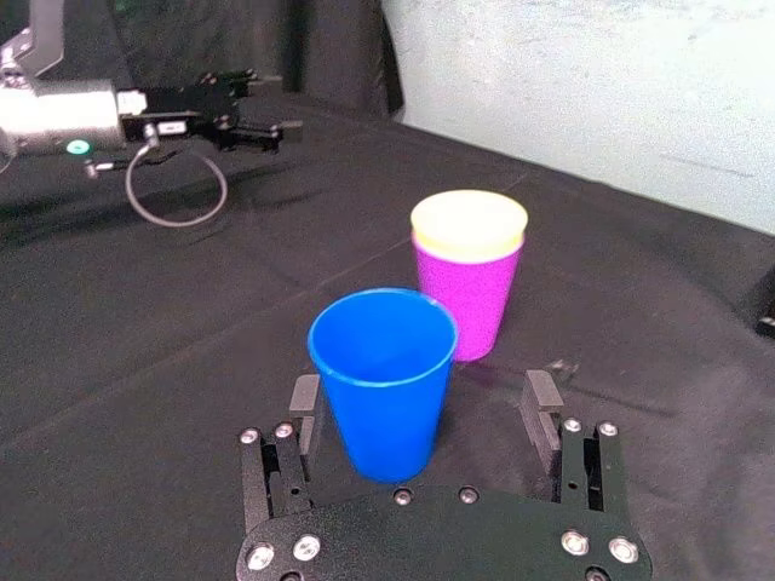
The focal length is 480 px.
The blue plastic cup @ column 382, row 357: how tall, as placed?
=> 8.3 cm.
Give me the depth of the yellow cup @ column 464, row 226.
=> 25.7 cm.
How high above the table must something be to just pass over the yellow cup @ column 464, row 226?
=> 9.4 cm.
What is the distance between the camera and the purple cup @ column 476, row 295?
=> 26.5 cm.
